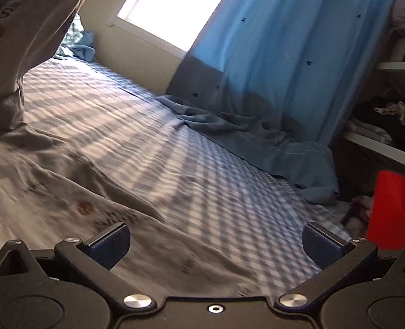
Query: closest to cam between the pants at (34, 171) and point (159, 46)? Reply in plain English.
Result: The nearer one is the pants at (34, 171).
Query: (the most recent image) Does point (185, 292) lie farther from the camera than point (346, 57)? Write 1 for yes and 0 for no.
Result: 0
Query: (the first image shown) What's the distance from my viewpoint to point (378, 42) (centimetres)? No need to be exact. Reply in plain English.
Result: 119 cm or so.
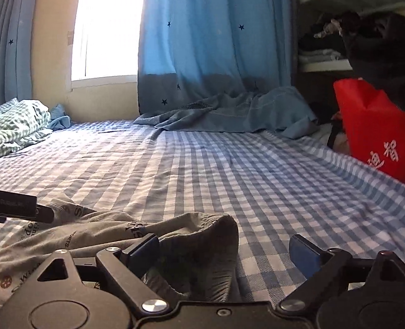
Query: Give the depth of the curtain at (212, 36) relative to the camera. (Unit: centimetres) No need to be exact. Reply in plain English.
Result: About 131 cm from the camera.
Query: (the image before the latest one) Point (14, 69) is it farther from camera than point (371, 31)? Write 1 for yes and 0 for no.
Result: 0
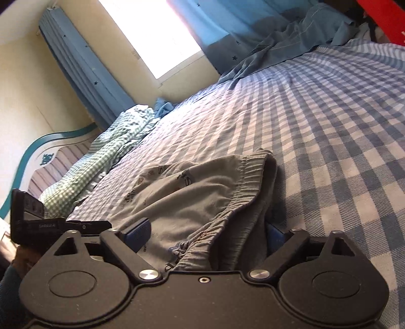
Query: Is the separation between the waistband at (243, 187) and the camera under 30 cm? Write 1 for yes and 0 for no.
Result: 1
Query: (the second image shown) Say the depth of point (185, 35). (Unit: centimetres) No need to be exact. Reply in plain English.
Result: Its depth is about 127 cm.
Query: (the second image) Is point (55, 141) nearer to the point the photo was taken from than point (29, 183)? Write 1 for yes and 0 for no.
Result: 0
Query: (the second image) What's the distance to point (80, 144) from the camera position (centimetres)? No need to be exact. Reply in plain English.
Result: Maybe 81 cm.
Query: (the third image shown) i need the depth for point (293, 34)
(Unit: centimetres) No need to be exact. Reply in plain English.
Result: Around 81 cm.
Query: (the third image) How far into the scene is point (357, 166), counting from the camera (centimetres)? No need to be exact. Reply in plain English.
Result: Maybe 13 cm.
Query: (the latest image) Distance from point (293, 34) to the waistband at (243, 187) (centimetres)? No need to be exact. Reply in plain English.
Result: Around 119 cm.
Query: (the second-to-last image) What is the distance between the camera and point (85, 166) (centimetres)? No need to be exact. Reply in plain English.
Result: It's roughly 56 cm from the lens.
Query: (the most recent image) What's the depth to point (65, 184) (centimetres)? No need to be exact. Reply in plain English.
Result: About 78 cm from the camera.
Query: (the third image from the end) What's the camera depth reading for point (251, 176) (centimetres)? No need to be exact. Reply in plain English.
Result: The camera is 85 cm from point (251, 176).
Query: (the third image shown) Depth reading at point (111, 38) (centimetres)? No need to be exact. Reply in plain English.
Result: About 120 cm.
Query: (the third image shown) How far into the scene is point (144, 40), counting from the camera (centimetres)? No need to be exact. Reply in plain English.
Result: 126 cm or so.
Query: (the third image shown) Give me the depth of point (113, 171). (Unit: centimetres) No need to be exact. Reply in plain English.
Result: I'd say 86 cm.
